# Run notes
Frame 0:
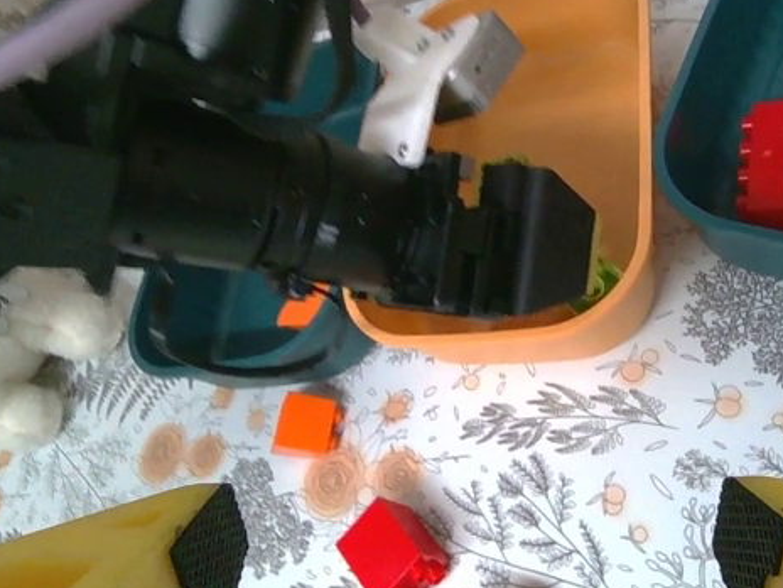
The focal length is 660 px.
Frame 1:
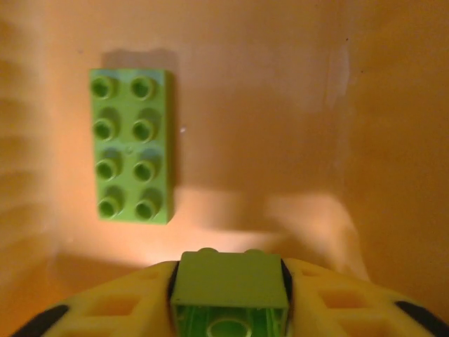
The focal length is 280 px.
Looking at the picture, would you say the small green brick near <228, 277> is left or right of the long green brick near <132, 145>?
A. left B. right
B
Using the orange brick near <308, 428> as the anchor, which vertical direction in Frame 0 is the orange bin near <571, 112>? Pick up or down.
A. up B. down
A
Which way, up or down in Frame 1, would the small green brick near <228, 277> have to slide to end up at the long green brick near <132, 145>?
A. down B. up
B
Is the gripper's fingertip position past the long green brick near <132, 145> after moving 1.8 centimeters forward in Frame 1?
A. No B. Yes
A
